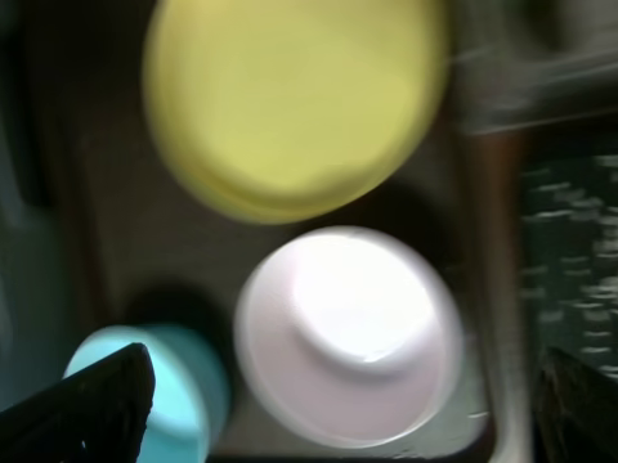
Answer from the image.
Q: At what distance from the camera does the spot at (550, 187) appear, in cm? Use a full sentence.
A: The z-distance from the camera to the spot at (550, 187) is 21.8 centimeters.
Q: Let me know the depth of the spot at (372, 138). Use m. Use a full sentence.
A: In camera coordinates, the spot at (372, 138) has a depth of 0.250 meters.
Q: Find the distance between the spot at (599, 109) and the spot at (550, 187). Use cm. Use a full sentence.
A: Going straight from the spot at (599, 109) to the spot at (550, 187) covers 4.6 centimeters.
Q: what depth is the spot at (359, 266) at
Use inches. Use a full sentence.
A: Along the camera's viewing axis, the spot at (359, 266) is 10.3 inches out.
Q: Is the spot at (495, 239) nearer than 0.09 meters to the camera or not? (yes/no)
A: no
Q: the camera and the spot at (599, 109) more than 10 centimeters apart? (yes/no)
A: yes
